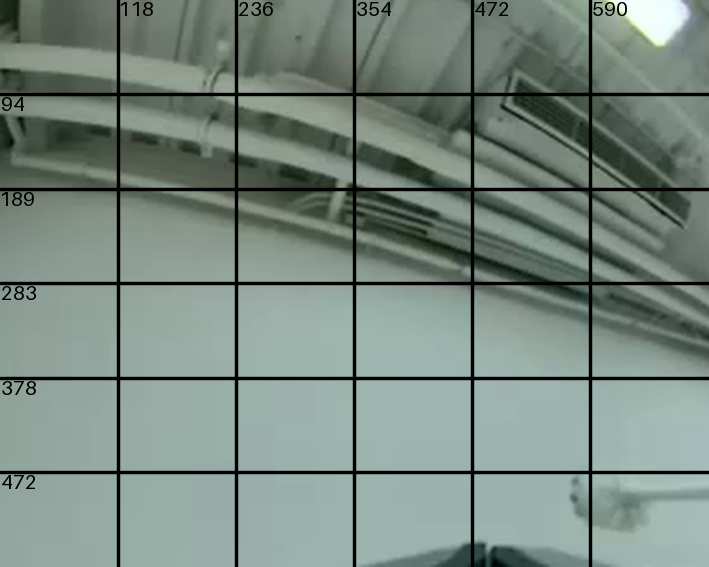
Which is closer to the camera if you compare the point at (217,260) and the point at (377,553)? The point at (377,553).
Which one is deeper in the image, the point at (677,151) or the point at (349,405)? The point at (677,151).
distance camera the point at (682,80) About 1.17 meters.
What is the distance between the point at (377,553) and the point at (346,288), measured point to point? About 0.85 meters.
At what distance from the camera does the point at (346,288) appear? About 1.36 meters.
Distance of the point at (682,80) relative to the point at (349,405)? About 1.80 meters.
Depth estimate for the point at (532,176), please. About 1.36 meters.
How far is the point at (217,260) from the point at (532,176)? About 1.13 meters.
